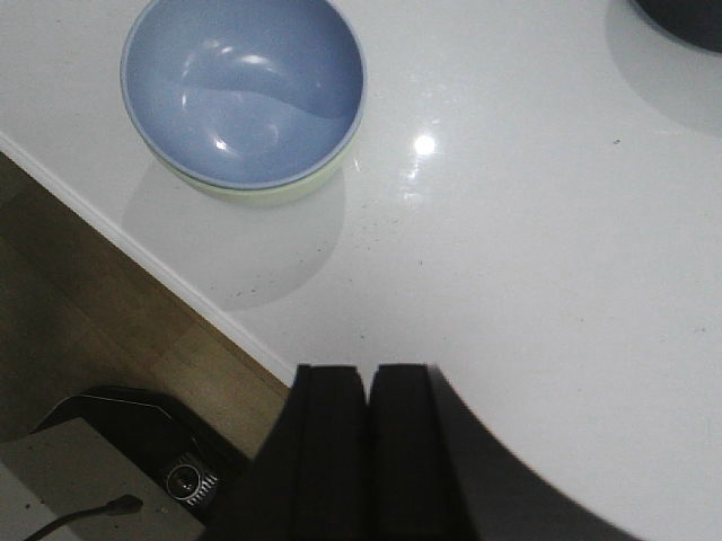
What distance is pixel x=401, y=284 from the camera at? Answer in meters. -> 0.350 meters
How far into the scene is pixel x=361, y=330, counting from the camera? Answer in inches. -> 13.3 inches
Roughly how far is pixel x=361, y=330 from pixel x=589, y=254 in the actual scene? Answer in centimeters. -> 15.7 centimeters
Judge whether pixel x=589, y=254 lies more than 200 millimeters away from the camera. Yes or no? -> yes
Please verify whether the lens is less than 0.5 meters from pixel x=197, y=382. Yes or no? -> no
